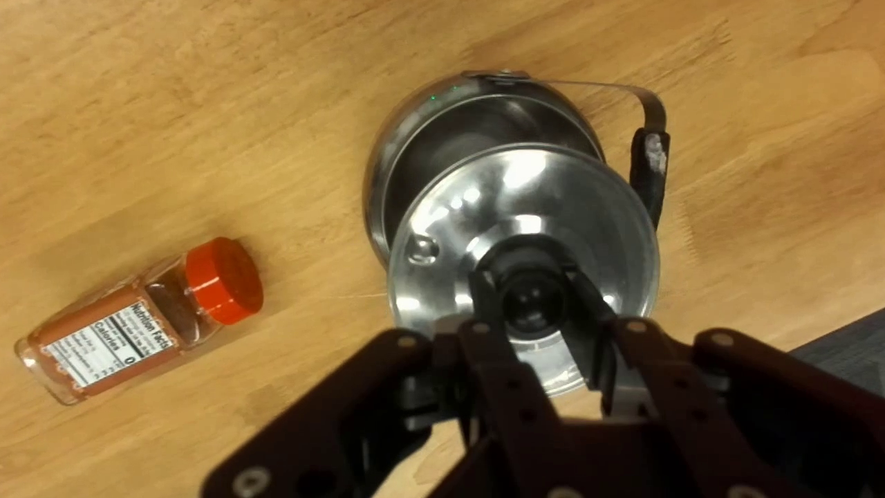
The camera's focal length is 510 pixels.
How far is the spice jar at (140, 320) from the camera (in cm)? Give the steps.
True span: about 4.4 cm
Opposite edges: (123, 281), (160, 363)
Span in pixels = sqrt((160 - 123)^2 + (363 - 281)^2) = 90 px
Distance from the camera = focal length * true span / span in pixels = 510 * 4.4 / 90 = 24.9 cm
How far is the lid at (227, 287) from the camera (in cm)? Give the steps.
True span: about 4.1 cm
Opposite edges: (206, 244), (243, 318)
Span in pixels = sqrt((243 - 206)^2 + (318 - 244)^2) = 83 px
Distance from the camera = focal length * true span / span in pixels = 510 * 4.1 / 83 = 25.2 cm
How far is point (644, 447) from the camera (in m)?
0.090
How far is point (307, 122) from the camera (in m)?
0.260
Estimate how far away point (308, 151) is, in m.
0.264
